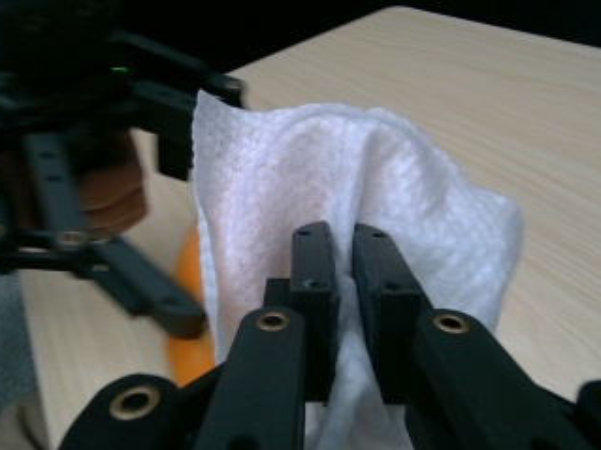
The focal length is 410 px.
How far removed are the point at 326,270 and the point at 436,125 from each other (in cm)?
34.5

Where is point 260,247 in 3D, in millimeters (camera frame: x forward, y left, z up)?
(112, 11, -6)

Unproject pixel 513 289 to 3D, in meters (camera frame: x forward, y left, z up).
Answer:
(0.246, -0.128, -0.038)

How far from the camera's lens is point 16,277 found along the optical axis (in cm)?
132.2

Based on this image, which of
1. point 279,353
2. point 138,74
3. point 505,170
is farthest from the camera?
point 505,170

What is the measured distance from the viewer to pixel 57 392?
0.787 feet

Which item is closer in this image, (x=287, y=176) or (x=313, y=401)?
(x=313, y=401)

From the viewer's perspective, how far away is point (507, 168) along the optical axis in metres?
0.326

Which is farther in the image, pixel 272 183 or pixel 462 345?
pixel 272 183

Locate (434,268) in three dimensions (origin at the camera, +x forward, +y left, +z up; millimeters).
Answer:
(115, -37, -12)

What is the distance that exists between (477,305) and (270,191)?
64mm

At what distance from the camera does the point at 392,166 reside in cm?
12.6

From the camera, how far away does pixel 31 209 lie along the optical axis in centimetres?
14.7

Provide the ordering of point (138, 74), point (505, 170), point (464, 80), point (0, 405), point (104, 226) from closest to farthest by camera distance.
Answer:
1. point (138, 74)
2. point (104, 226)
3. point (505, 170)
4. point (464, 80)
5. point (0, 405)

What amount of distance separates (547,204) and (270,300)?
27.9 cm

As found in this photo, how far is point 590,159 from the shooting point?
31.9 cm

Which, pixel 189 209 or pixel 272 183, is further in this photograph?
pixel 189 209

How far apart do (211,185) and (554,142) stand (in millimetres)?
330

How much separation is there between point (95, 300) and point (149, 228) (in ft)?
0.240

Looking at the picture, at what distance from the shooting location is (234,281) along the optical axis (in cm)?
11.1

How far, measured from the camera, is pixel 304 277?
7.8 cm

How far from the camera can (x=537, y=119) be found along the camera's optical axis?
36.8 cm

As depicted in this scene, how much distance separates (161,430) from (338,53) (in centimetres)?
56.2
